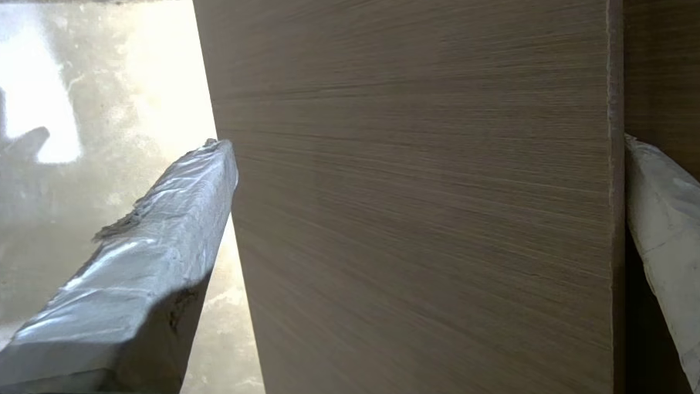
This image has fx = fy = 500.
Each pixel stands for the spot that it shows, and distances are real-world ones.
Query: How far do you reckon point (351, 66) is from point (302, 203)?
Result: 3.2 inches
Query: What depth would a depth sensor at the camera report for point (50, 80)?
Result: 18.0 inches
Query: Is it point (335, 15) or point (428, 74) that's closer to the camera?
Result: point (428, 74)
